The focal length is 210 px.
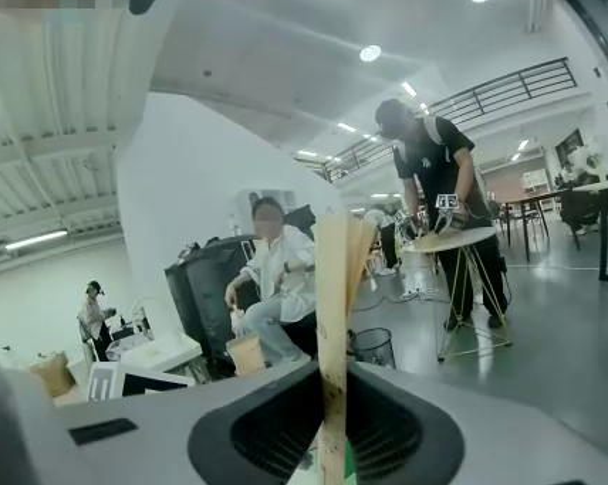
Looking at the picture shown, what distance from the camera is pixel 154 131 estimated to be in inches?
94.62

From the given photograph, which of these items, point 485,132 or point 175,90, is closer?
point 485,132

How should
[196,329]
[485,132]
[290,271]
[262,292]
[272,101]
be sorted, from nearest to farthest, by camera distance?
[290,271]
[262,292]
[196,329]
[485,132]
[272,101]

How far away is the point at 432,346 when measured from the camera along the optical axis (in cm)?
113.3

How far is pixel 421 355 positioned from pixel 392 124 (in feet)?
4.602

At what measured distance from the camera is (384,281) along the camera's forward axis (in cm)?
312.8

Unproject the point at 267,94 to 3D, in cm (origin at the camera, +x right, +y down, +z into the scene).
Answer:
(-115.6, -434.3, 570.0)

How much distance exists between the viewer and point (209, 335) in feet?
5.234

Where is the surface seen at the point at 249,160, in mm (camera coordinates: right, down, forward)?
(-921, -1351, 3472)

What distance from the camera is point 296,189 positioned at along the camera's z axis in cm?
402.8

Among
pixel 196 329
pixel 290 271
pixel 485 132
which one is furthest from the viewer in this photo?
pixel 485 132

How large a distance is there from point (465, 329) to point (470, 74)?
20.582 feet

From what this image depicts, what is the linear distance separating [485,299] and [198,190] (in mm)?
3177

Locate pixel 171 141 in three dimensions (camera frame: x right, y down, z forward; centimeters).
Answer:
(-177.9, -134.3, 255.2)

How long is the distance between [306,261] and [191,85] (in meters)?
6.273

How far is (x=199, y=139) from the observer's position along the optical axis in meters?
2.889

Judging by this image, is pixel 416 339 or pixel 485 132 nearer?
pixel 416 339

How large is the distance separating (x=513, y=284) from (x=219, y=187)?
3.635m

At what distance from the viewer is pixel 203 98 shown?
5.361 metres

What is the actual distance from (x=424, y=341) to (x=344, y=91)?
6846 mm

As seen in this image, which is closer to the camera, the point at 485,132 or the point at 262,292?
the point at 262,292

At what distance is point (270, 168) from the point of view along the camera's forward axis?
3754mm

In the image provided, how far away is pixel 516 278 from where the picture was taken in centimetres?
147.3
